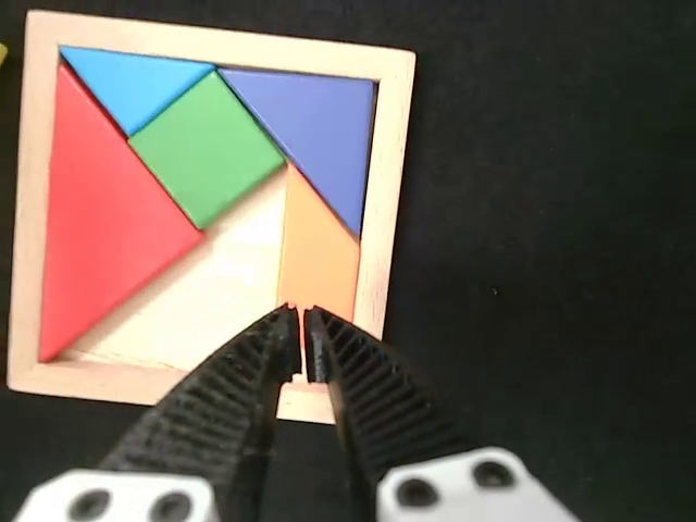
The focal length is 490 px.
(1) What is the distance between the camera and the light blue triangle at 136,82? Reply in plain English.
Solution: Its depth is about 0.158 metres.
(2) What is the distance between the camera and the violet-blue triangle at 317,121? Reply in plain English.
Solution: Its depth is about 0.157 metres.
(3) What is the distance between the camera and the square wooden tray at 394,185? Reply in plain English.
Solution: Its depth is about 0.159 metres.
